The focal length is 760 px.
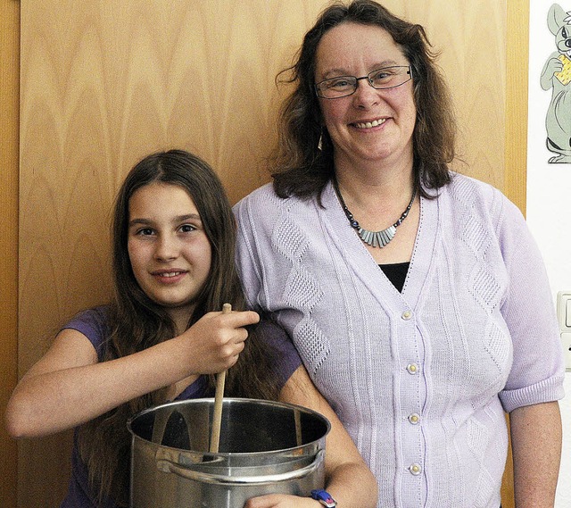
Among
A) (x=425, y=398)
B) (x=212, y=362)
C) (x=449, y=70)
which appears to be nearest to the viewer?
(x=212, y=362)

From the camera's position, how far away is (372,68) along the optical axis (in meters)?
1.14

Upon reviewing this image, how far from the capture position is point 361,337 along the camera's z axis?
3.61 ft

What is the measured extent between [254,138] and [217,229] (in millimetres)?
301

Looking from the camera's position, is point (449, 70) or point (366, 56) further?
point (449, 70)

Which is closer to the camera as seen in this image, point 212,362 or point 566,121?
point 212,362

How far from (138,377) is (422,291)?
442 millimetres

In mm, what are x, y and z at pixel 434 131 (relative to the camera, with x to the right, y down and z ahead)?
(243, -200, 1242)

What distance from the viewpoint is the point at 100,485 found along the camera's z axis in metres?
1.06

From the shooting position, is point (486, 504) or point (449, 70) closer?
point (486, 504)

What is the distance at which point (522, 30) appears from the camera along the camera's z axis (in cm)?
137

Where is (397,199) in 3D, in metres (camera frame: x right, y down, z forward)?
(0.18, -0.09, 1.20)

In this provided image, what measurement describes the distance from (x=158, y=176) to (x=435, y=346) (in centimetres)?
48

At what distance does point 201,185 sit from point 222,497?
543 mm

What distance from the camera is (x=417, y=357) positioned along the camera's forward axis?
3.57 feet

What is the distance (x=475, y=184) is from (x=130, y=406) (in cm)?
63

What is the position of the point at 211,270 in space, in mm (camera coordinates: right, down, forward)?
(-109, 24, 1127)

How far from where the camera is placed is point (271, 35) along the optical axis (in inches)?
53.0

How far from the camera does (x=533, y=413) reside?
1.19 m

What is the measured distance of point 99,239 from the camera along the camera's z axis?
137 centimetres

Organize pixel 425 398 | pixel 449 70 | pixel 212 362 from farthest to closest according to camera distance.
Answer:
1. pixel 449 70
2. pixel 425 398
3. pixel 212 362

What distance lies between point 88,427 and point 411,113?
67 centimetres

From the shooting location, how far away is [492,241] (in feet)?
3.79
